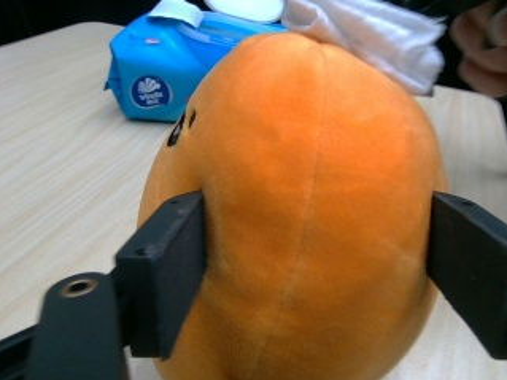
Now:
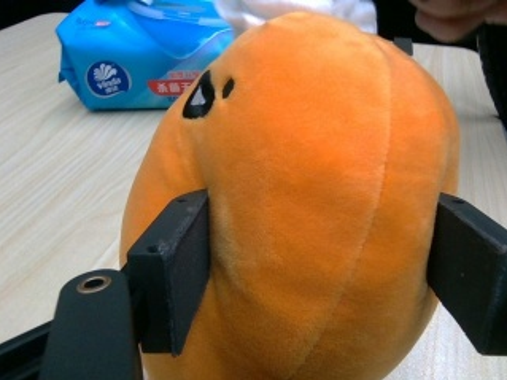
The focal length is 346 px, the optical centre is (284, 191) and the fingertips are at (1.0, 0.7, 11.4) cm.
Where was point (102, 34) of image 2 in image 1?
[151, 51]
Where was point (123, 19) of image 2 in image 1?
[171, 39]
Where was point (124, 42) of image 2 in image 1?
[171, 60]
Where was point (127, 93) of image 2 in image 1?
[167, 106]
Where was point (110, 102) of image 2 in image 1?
[149, 113]
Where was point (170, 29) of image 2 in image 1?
[215, 52]
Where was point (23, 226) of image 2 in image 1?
[63, 223]
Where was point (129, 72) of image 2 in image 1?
[171, 87]
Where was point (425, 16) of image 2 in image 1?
[472, 66]
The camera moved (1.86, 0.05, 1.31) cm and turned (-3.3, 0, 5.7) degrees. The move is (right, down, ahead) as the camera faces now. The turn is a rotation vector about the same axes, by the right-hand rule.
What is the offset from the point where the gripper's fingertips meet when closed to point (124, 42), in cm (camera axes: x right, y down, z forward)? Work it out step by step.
In image 1: (171, 60)
Lens distortion: small
Without the rotation = (171, 60) rotated by (3.3, 0, -5.7) degrees = (155, 49)
Parallax in x = 155 - 124 = 31 px
Pixels from centre = 155 - 284 = -129 px
Depth = (focal length × move right - pixels from centre × move ahead) / parallax = (346 × 1.86 - (-129) × 1.31) / 31 = (643.56 - (-168.99)) / 31 = 812.55 / 31 = 26.2 cm
Right of the camera = (x - centre x) × depth / focal length = (124 - 284) × 26.2 / 346 = -12.1 cm
Down from the camera = (y - centre y) × depth / focal length = (42 - 191) × 26.2 / 346 = -11.3 cm
Offset = (right, down, depth) - fingertips = (-12.1, -11.3, 26.2) - (1.0, 0.7, 11.4) = (-13.1, -12.0, 14.8) cm
Would the fingertips close on that exact spot? no
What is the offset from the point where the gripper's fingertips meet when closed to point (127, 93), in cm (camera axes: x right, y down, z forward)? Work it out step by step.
In image 1: (167, 106)
Lens distortion: small
Without the rotation = (167, 106) rotated by (3.3, 0, -5.7) degrees = (156, 97)
Parallax in x = 156 - 127 = 29 px
Pixels from centre = 156 - 284 = -128 px
Depth = (focal length × move right - pixels from centre × move ahead) / parallax = (346 × 1.86 - (-128) × 1.31) / 29 = (643.56 - (-167.68)) / 29 = 811.24 / 29 = 28.0 cm
Right of the camera = (x - centre x) × depth / focal length = (127 - 284) × 28.0 / 346 = -12.7 cm
Down from the camera = (y - centre y) × depth / focal length = (93 - 191) × 28.0 / 346 = -7.9 cm
Offset = (right, down, depth) - fingertips = (-12.7, -7.9, 28.0) - (1.0, 0.7, 11.4) = (-13.7, -8.6, 16.6) cm
Would the fingertips close on that exact spot? no
